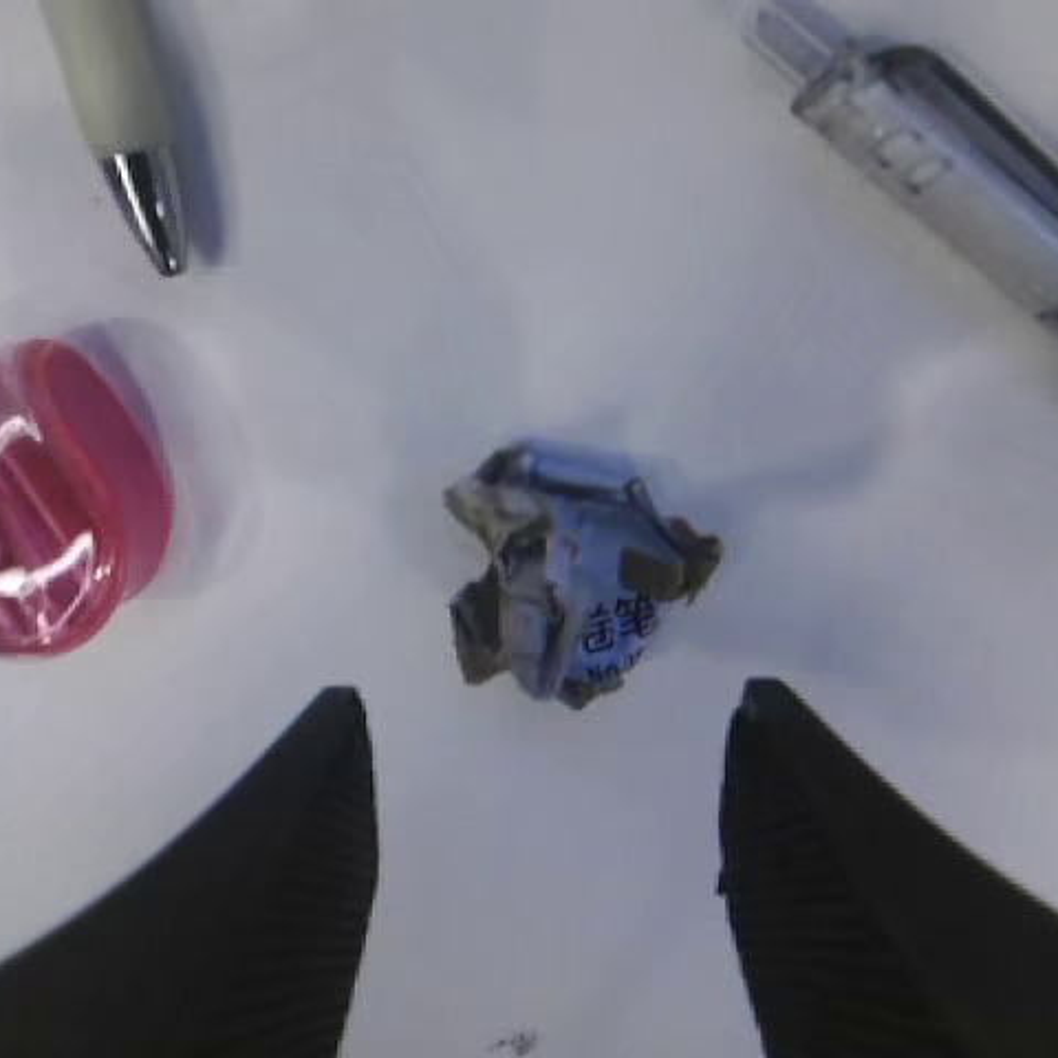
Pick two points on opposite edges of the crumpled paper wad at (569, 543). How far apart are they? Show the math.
True size ≈ 3.9 cm
Endpoints: (463, 671), (636, 465)
Apparent size = √((636 − 463)² + (671 − 465)²) = 269 px
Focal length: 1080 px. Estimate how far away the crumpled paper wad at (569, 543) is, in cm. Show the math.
Distance = focal length × true size / apparent size = 1080 × 3.9 / 269 = 15.7 cm
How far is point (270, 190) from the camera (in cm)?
15.0
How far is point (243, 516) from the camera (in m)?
0.165
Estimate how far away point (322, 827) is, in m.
0.094
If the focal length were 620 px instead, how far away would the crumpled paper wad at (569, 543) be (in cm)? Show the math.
Distance = focal length × true size / apparent size = 620 × 3.9 / 269 = 9.0 cm
